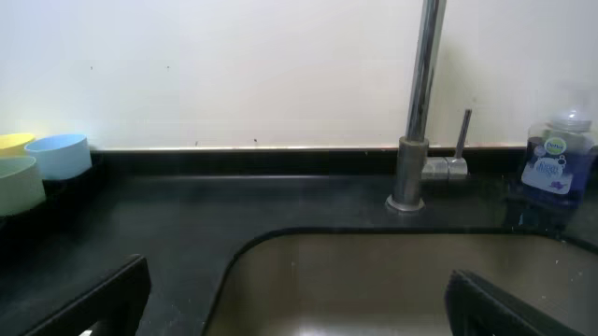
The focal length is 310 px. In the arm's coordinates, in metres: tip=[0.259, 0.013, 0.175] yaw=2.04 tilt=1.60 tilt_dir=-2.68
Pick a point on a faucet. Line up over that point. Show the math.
Faucet: at (420, 104)
Spot straight below the gripper: below the image
Gap right in the image ≈ 0.137 m
Gap up in the image ≈ 0.284 m
Image right, in the arm's axes = (cos(yaw), sin(yaw)) = (cos(2.04), sin(2.04)) = (-0.452, 0.892)
Image up, in the arm's axes = (-sin(yaw), cos(yaw)) = (-0.892, -0.452)
Move = gap right × image right + gap up × image up = 0.137 × (-0.452, 0.892) + 0.284 × (-0.892, -0.452) = (-0.315, -0.006) m
Target = tip + move = (0.259, 0.013) + (-0.315, -0.006) = (-0.056, 0.007) m
Length of the move = √((-0.315)² + (-0.006)²) = 0.315 m
Lined up to begin with (within 0.02 m)? 0.315 ≥ 0.02, so no
